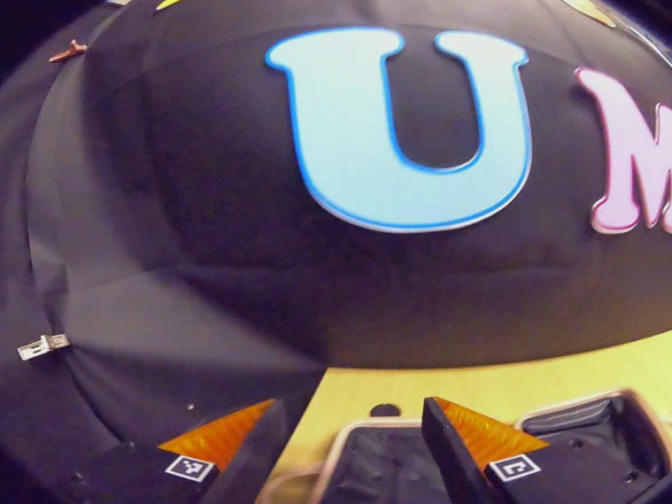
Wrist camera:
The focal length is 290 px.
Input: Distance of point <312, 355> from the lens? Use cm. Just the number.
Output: 51.0
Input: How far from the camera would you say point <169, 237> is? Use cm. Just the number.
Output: 38.1
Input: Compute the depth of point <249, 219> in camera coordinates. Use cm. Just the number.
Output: 35.1
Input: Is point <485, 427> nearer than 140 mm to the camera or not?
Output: Yep
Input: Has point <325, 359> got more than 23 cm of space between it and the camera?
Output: Yep
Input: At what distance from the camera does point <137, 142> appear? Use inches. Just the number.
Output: 12.8
